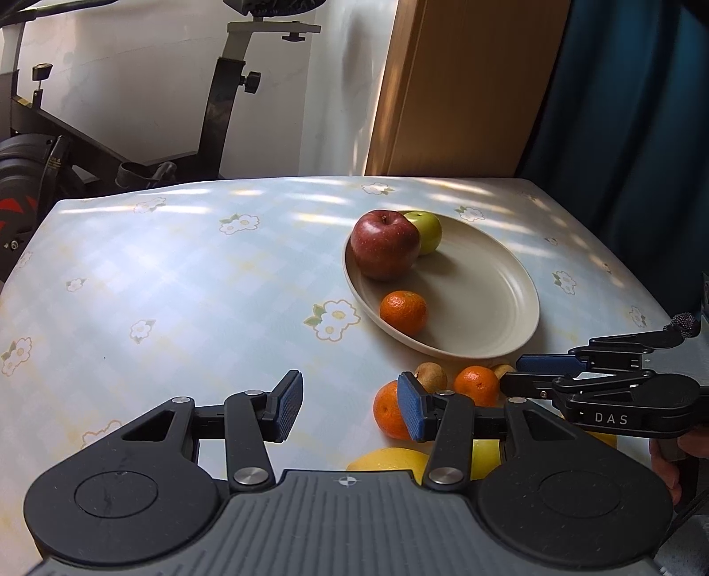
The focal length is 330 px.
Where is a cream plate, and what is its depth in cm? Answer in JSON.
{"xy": [487, 292], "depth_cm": 32.3}
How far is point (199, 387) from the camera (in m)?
0.21
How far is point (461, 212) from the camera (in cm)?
44.3
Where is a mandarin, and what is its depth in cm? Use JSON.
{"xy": [404, 312], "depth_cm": 25.1}
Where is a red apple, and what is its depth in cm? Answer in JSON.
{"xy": [384, 244], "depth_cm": 26.5}
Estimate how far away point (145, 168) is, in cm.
54.4
